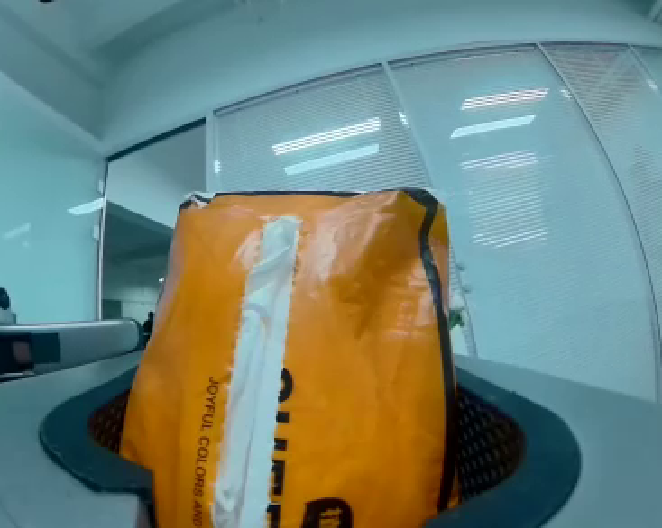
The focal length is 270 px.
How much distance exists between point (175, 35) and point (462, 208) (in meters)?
2.383

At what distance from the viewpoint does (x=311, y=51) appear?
1.312m

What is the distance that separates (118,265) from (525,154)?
237.6 cm

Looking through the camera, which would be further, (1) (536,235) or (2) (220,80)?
(2) (220,80)

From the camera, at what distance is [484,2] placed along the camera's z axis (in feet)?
4.108

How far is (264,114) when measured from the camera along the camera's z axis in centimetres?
133.5

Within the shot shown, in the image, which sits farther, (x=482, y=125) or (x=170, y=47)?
(x=170, y=47)

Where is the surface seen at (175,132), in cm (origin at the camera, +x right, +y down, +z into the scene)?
(-94.1, -78.4, 136.5)

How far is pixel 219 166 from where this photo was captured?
131.2 centimetres

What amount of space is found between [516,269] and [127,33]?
3021 mm

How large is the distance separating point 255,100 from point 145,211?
977 millimetres

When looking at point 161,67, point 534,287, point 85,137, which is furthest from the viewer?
point 161,67

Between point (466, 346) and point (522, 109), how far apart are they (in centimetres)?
122.0

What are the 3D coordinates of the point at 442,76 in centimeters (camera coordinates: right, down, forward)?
(64.3, -99.5, 123.6)

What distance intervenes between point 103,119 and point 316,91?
1.613 metres

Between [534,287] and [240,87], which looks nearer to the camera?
[534,287]

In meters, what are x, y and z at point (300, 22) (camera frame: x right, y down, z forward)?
(-0.165, -1.574, 1.356)

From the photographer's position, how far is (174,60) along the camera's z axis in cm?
141.8

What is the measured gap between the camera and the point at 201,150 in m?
1.386

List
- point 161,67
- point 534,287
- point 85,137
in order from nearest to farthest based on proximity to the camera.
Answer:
point 534,287 → point 85,137 → point 161,67

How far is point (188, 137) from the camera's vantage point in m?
1.408

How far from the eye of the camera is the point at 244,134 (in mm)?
1332

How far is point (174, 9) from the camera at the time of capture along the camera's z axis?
1.312 m
